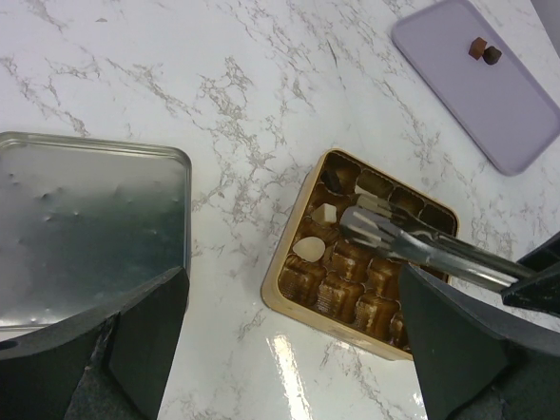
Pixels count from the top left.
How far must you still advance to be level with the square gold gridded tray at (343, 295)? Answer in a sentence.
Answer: Along the tool axis, the square gold gridded tray at (343, 295) sits beyond the tool tip by 11.6 centimeters.
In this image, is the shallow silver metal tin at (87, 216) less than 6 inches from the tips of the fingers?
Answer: No
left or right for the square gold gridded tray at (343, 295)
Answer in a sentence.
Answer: To center on the square gold gridded tray at (343, 295), the arm must translate right.
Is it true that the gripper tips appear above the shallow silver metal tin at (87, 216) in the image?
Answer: No.
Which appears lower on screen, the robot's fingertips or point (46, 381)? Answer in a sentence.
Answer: In the picture, point (46, 381) appears lower than the robot's fingertips.
